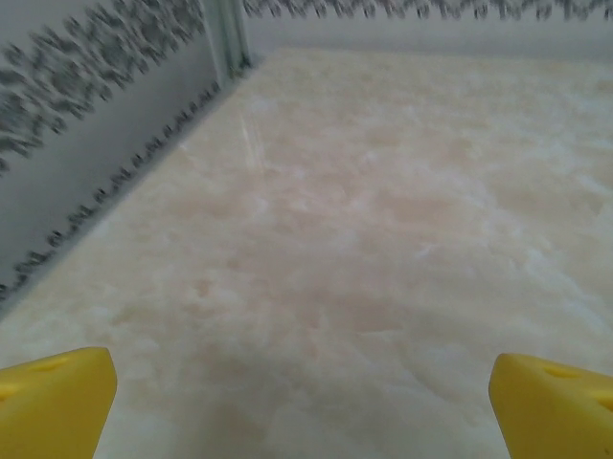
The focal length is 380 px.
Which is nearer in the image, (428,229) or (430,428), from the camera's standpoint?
(430,428)

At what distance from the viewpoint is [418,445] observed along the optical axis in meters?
0.158

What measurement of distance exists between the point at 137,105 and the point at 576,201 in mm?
397

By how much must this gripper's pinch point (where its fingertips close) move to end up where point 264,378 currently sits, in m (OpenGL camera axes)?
(-0.018, -0.037, -0.091)

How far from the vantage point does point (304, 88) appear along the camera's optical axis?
404mm

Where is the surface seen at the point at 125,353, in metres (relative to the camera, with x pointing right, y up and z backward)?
(-0.094, -0.065, -0.202)

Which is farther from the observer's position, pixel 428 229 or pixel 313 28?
pixel 313 28

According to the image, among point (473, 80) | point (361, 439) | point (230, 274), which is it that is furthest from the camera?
point (473, 80)

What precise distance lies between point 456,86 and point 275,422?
352mm

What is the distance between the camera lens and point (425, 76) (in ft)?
1.302

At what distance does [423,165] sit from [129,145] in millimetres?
293

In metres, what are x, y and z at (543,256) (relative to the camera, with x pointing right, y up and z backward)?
(0.143, -0.014, -0.220)

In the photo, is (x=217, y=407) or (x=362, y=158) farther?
(x=362, y=158)

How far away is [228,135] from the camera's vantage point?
0.351 m

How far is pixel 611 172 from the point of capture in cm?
26.4

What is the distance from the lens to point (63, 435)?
0.076 metres

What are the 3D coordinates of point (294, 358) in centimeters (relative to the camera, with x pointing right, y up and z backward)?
(-0.3, -6.4, -19.1)

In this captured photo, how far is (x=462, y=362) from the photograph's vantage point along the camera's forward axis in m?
0.181

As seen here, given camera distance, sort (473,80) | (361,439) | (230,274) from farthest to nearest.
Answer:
(473,80), (230,274), (361,439)

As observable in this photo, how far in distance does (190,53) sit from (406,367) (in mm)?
434

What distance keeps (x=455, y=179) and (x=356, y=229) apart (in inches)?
3.49

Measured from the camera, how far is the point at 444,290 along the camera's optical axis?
0.210m

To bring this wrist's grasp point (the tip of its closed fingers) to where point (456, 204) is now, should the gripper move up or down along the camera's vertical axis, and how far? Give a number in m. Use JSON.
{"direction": "up", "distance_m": 0.054}

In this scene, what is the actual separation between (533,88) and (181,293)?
1.208 feet

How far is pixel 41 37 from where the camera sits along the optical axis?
0.942ft

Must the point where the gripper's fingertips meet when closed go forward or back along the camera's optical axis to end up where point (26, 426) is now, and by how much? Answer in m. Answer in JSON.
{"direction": "back", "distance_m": 0.027}

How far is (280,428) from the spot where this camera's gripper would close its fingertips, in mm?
92
